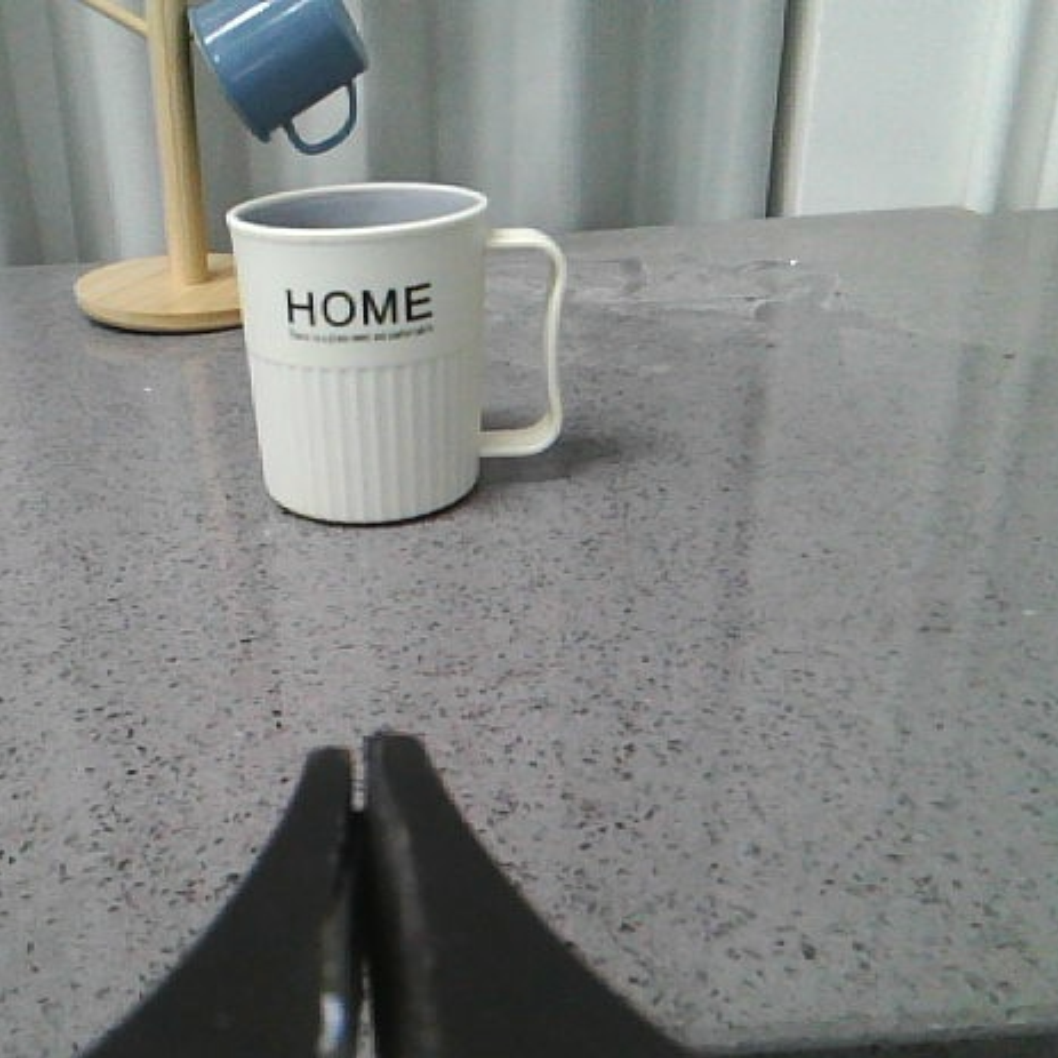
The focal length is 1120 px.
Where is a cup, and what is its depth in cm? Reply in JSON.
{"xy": [364, 353], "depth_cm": 32.8}
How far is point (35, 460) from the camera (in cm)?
43.1
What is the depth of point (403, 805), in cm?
9.7
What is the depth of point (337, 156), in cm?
73.5
